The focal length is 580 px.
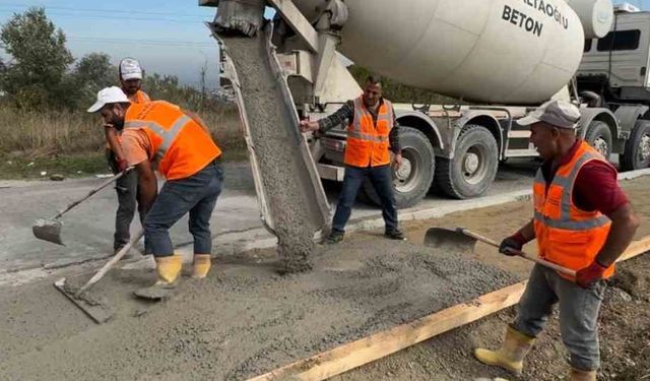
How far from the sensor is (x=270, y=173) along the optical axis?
5004 mm

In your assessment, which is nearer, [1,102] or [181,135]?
[181,135]

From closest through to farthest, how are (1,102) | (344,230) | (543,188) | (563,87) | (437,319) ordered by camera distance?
(543,188), (437,319), (344,230), (563,87), (1,102)

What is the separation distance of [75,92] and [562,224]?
19242 mm

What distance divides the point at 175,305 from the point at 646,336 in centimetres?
325

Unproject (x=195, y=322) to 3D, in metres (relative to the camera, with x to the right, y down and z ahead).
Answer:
(-0.77, 0.79, 3.44)

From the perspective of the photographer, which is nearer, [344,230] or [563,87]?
[344,230]

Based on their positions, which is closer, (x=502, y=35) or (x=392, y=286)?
(x=392, y=286)

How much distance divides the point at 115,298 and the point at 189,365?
98 cm

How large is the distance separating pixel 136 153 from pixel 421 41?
14.3 ft

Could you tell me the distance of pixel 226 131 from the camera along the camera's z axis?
41.8ft

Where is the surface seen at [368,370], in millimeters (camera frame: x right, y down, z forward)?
(246, 1023, 3277)

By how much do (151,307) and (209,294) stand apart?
1.29ft

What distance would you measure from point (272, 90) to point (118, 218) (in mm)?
1913

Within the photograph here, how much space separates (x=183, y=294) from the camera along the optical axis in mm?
3822

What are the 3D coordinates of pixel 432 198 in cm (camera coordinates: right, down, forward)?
(148, 11, 798)

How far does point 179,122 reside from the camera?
3838mm

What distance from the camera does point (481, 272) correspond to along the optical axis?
442 centimetres

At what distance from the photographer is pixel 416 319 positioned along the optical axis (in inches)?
142

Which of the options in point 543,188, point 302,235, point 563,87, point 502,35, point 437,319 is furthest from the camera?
point 563,87

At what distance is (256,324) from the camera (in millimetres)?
3467

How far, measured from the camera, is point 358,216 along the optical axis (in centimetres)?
672

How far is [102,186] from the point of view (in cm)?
444
